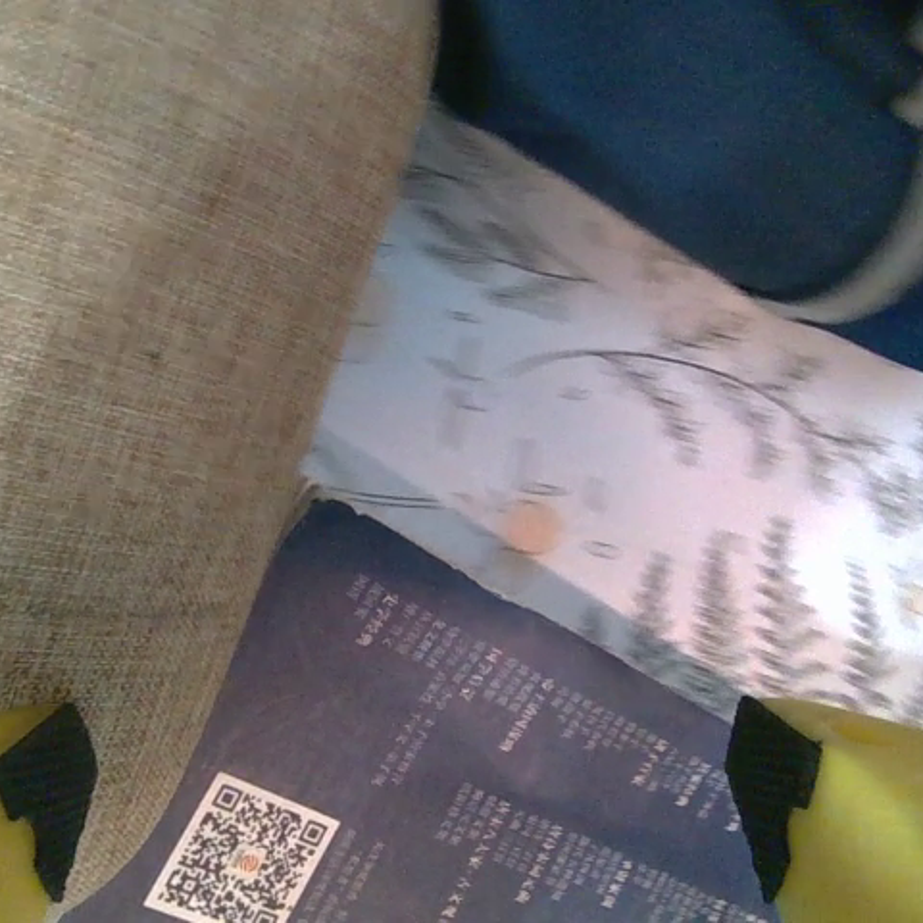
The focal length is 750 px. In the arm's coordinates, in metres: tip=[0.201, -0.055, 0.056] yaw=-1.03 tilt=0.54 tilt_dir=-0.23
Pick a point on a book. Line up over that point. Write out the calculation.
Book: pixel (420, 750)
Going straight down, the gripper lands at: (312, 644)
Error right in the image ≈ 0.019 m
Error up in the image ≈ -0.022 m
Image right, in the arm's axes = (cos(yaw), sin(yaw)) = (cos(-1.03), sin(-1.03)) = (0.515, -0.857)
Image up, in the arm's axes = (-sin(yaw), cos(yaw)) = (0.857, 0.515)
Move = error right · image right + error up · image up = 0.019 · (0.515, -0.857) + (-0.022) · (0.857, 0.515) = (-0.009, -0.028) m
New position = tip + move = (0.201, -0.055) + (-0.009, -0.028) = (0.192, -0.083) m
Distance to move = √((-0.009)² + (-0.028)²) = 0.029 m
Lined up already (within 0.02 m)? 0.029 ≥ 0.02, so no
